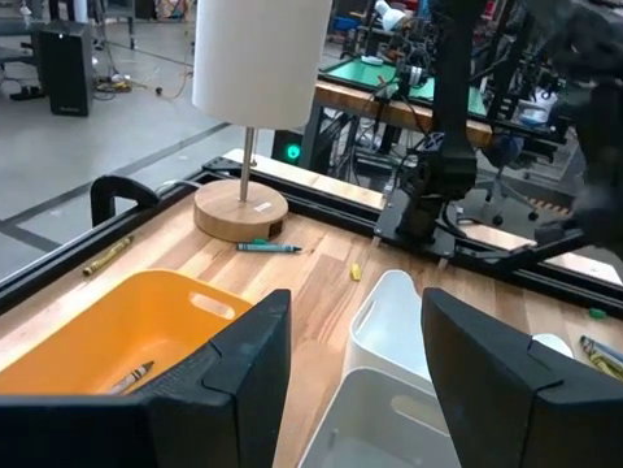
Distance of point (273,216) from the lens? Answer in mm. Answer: About 617 millimeters.
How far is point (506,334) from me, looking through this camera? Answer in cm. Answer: I'd estimate 7.7 centimeters.
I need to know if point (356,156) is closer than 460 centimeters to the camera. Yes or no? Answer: Yes
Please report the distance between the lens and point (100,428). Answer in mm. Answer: I'd estimate 36 millimeters.
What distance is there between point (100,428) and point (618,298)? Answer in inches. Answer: About 30.1 inches.
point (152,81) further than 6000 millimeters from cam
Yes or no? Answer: No
